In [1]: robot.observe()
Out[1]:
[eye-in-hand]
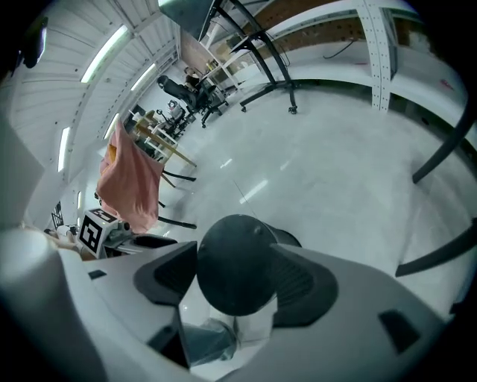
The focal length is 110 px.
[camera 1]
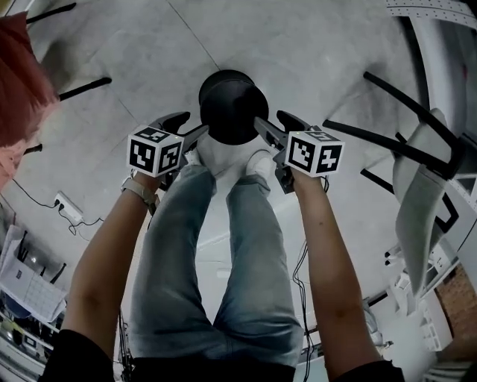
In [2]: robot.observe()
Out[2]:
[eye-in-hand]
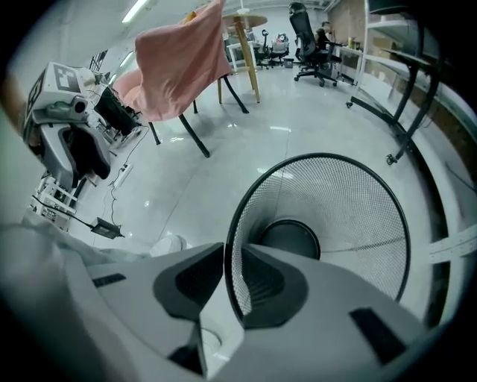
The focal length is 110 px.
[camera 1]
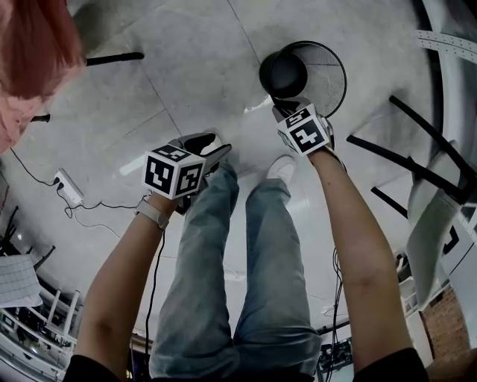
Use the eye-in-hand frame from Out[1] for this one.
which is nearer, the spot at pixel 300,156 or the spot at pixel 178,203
The spot at pixel 300,156
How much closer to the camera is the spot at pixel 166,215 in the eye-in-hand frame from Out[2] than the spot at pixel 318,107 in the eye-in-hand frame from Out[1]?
3.1 inches
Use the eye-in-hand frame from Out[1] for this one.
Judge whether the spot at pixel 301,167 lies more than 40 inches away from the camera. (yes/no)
No
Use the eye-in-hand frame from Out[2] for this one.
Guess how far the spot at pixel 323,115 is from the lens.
22.8 inches
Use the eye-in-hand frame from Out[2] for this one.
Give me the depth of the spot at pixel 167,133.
35.9 inches
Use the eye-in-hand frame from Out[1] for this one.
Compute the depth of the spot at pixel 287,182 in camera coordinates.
18.9 inches
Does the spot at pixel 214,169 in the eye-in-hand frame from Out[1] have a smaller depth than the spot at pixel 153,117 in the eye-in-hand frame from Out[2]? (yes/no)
No
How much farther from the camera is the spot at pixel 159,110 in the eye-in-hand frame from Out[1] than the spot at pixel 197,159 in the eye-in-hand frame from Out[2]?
84.3 inches
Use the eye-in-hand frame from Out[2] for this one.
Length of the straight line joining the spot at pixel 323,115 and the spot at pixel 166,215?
45.7 inches
